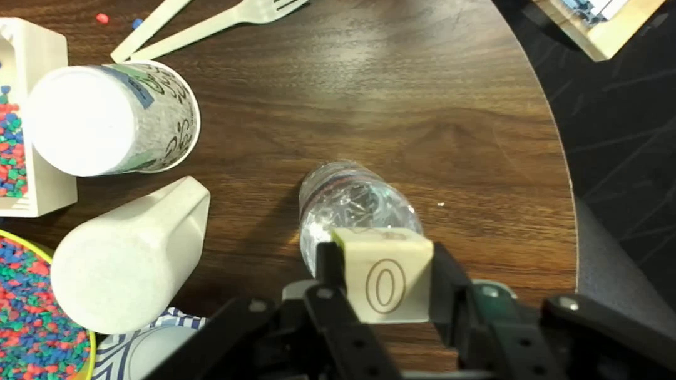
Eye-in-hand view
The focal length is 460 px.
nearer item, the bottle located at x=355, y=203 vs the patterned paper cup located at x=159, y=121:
The bottle.
